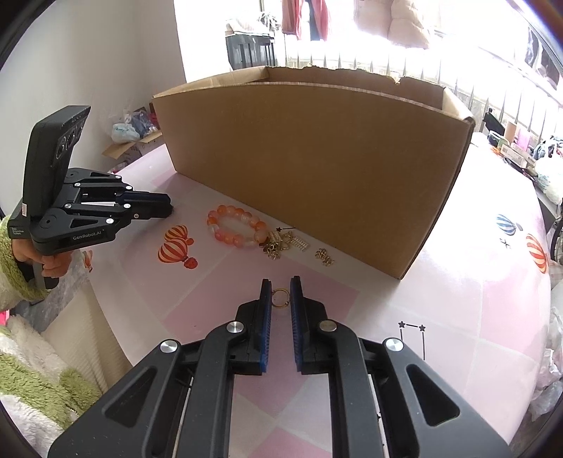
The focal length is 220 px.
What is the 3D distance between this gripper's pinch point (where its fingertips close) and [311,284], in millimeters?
25

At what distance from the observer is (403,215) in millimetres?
104

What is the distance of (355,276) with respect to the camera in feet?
0.47

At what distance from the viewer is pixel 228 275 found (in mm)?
154

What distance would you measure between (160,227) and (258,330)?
0.17 meters

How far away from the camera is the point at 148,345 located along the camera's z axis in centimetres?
11.6

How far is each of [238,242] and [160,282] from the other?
73 mm

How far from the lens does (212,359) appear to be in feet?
0.19

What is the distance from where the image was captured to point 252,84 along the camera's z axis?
0.10 meters

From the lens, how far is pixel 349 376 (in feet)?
0.17

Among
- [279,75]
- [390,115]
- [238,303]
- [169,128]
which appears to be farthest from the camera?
[279,75]

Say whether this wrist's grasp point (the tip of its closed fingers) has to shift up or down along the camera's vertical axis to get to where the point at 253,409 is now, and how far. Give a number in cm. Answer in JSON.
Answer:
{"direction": "down", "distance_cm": 6.0}

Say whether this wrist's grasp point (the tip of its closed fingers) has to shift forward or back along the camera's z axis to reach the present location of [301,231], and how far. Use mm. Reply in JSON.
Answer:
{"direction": "forward", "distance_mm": 48}

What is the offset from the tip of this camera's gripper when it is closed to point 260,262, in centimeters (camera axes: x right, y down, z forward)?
(-1.5, -1.5, 3.0)

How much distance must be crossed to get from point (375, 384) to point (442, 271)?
0.12 m

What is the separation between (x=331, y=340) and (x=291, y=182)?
10.5 cm

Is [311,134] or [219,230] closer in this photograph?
[311,134]

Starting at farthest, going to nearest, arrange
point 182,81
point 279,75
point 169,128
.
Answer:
point 182,81, point 279,75, point 169,128

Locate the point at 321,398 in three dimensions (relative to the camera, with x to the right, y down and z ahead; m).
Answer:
(0.023, 0.089, 0.090)

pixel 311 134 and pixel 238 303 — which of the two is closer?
pixel 311 134

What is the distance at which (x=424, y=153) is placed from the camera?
0.07 meters

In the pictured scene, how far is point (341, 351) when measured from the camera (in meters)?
0.06

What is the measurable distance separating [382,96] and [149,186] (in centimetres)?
30.0

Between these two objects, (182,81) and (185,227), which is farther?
(182,81)

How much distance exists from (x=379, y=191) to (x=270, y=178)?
81 mm

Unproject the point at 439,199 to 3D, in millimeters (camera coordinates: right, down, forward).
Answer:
(77, -16, 82)

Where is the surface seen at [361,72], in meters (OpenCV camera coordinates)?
(0.116, -0.227, 0.227)
